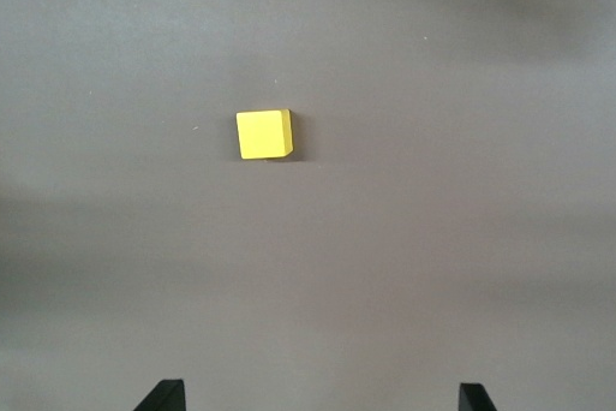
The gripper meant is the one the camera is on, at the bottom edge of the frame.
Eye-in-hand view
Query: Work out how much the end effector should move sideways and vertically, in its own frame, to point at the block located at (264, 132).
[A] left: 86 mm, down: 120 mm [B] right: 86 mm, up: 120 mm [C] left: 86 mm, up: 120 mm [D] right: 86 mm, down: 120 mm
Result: [C]
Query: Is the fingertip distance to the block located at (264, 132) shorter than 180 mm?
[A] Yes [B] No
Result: [B]
